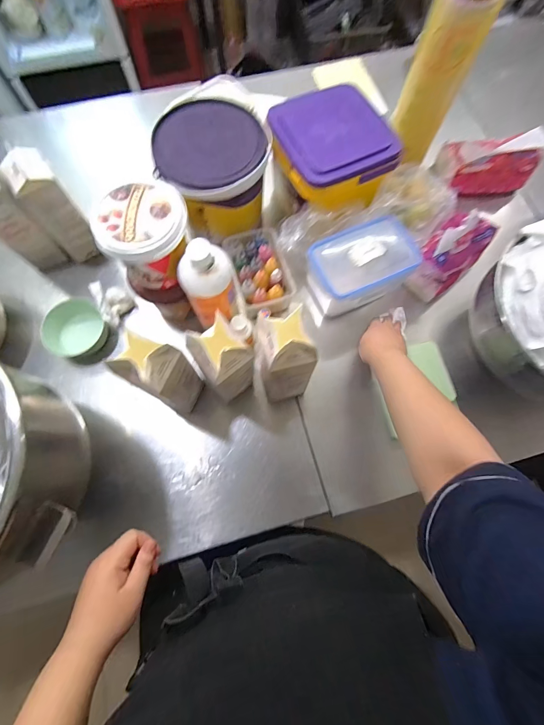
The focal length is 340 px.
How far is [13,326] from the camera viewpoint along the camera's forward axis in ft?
2.223

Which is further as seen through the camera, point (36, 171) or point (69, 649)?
point (36, 171)

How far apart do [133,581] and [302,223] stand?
60.6 centimetres

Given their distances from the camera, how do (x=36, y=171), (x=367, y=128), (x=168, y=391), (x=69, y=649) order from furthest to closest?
(x=367, y=128) → (x=36, y=171) → (x=168, y=391) → (x=69, y=649)

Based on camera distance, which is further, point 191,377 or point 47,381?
point 47,381

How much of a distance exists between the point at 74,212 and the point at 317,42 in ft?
5.509

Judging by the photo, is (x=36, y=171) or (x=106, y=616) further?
(x=36, y=171)

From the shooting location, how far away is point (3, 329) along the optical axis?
66.4cm

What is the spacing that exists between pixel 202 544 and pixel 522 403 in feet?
2.078

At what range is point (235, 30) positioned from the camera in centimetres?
175.3

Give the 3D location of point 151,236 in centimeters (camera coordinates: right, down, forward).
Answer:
(-16.6, -17.4, 46.4)

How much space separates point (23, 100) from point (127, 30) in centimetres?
56.1

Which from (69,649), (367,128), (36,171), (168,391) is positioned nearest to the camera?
(69,649)

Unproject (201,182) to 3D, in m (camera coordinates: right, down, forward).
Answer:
(-0.127, -0.323, 0.603)

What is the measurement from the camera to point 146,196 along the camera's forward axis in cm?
48.1

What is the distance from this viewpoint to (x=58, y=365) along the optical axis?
2.138 ft

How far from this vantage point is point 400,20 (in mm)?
1710

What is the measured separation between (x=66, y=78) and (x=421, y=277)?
6.129 ft

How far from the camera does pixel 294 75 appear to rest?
0.903 metres

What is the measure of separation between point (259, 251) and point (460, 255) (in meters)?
0.402

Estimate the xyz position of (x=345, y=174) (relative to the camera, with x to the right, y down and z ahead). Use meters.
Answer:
(0.134, -0.342, 0.609)

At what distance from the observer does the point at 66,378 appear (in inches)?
25.73

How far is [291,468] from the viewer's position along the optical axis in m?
0.631
